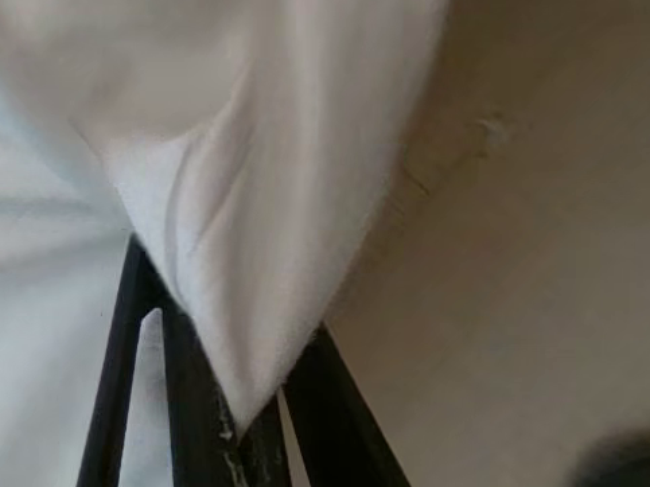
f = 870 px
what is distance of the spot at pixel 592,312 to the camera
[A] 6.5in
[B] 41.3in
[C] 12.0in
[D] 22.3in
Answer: [D]
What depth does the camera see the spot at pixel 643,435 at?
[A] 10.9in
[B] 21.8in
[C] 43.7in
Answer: [B]
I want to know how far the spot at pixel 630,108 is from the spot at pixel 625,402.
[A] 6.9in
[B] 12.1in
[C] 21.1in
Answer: [A]
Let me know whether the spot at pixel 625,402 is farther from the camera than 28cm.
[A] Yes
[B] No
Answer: [A]
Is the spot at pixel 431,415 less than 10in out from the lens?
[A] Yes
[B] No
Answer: [B]
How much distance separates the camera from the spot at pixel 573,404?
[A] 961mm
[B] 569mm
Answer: [B]
